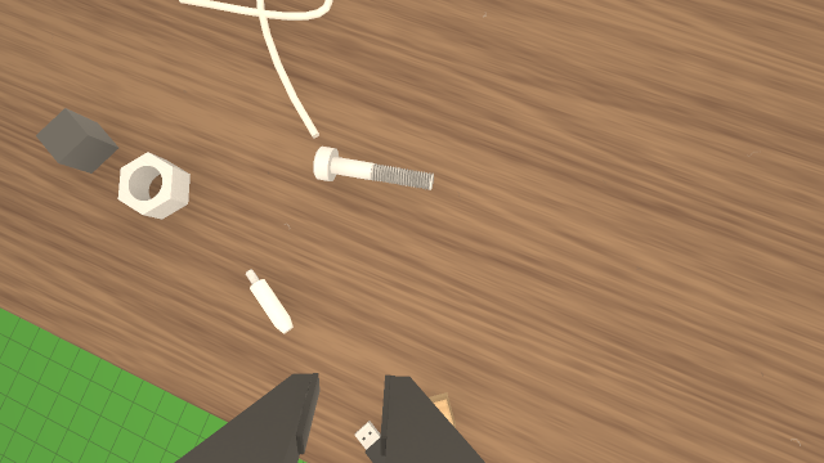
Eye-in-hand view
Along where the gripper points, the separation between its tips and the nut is 21 cm.
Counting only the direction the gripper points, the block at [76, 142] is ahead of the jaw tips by 21 cm.
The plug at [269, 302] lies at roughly 29 cm from the camera.
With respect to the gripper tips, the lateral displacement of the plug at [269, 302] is 8 cm to the left.
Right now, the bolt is 20 cm from the gripper tips.
